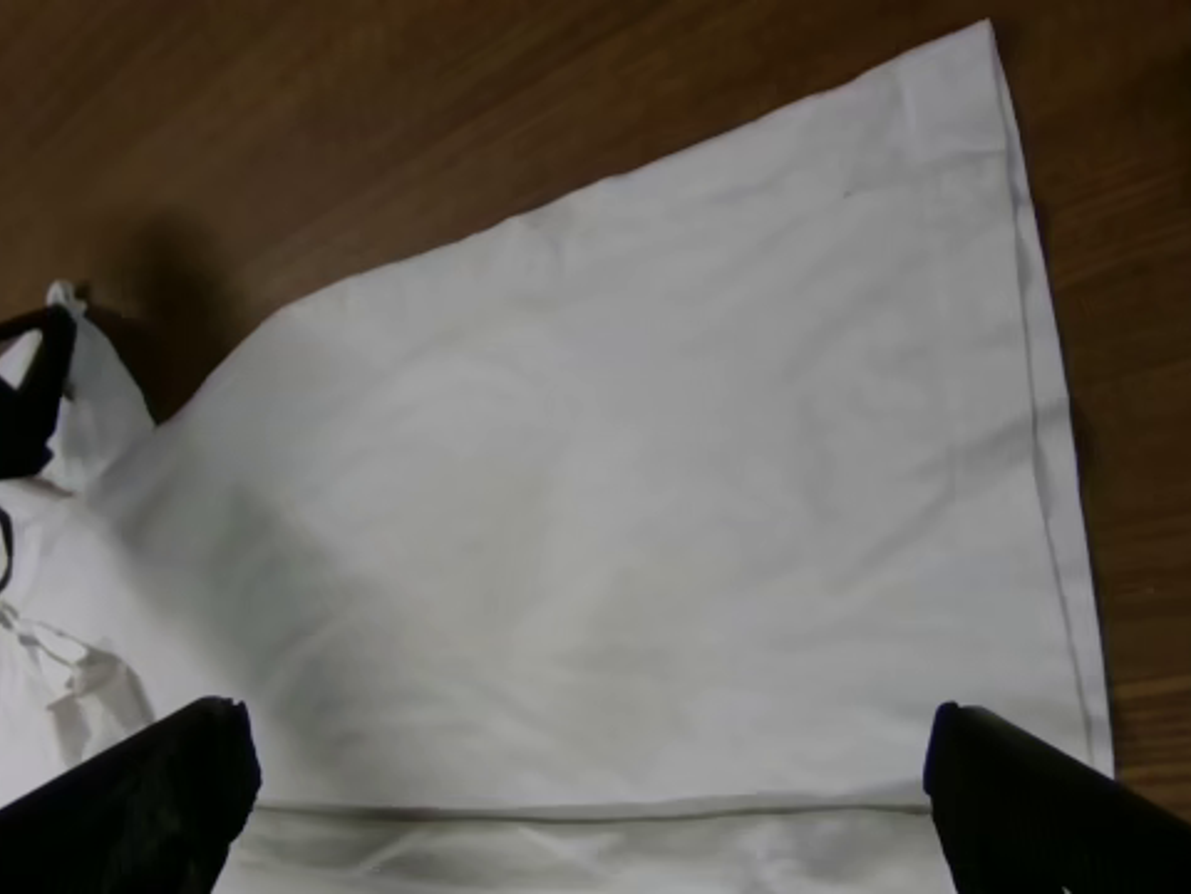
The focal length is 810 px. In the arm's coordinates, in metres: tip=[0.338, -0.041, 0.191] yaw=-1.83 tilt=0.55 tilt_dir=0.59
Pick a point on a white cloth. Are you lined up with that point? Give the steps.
White cloth: pixel (594, 520)
Where the gripper would land: (837, 504)
Error right in the image ≈ -0.094 m
Error up in the image ≈ -0.012 m
Image right, in the arm's axes = (cos(yaw), sin(yaw)) = (cos(-1.83), sin(-1.83)) = (-0.256, -0.967)
Image up, in the arm's axes = (-sin(yaw), cos(yaw)) = (0.967, -0.256)
Move = error right × image right + error up × image up = -0.094 × (-0.256, -0.967) + (-0.012) × (0.967, -0.256) = (0.012, 0.094) m
Target = tip + move = (0.338, -0.041) + (0.012, 0.094) = (0.350, 0.053) m
Length of the move = √(0.012² + 0.094²) = 0.095 m
Lined up (within 0.02 m)? 0.095 ≥ 0.02, so no
